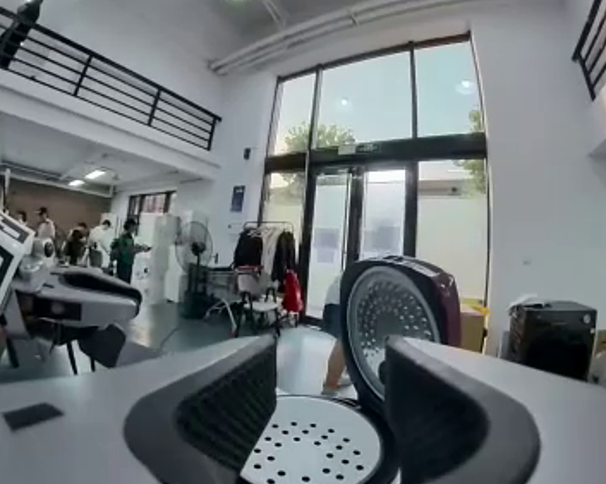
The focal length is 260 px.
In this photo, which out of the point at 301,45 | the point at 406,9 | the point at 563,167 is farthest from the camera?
the point at 301,45

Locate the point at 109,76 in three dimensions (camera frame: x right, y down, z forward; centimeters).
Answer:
(-311.9, -247.8, 312.0)

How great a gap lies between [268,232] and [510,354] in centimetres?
335.1

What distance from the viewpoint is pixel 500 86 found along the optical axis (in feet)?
7.64

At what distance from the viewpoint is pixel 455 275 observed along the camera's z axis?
2.89 metres

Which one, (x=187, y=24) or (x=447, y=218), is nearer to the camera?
(x=447, y=218)

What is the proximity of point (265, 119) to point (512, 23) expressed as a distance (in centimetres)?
432.0

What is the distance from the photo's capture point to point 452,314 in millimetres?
295

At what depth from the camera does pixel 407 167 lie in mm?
3245

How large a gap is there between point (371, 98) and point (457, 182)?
189.7cm

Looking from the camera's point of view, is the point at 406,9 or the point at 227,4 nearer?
the point at 406,9

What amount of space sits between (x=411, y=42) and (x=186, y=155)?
14.359ft

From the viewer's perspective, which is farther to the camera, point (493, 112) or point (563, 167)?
point (493, 112)

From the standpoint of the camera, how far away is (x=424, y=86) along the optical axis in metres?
3.15

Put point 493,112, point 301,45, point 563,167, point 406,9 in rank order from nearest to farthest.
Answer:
1. point 563,167
2. point 493,112
3. point 406,9
4. point 301,45

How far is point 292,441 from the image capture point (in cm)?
38.9

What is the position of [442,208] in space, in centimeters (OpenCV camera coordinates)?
(177.2, -40.6, 301.3)

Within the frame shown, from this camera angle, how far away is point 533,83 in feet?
6.84

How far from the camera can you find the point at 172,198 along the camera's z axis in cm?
605.3

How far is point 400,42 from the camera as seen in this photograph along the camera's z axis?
3300mm

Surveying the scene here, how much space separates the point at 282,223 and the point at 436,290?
396.0 centimetres

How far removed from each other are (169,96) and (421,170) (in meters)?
4.46

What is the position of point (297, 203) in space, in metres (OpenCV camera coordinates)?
(-0.089, -0.629, 4.200)
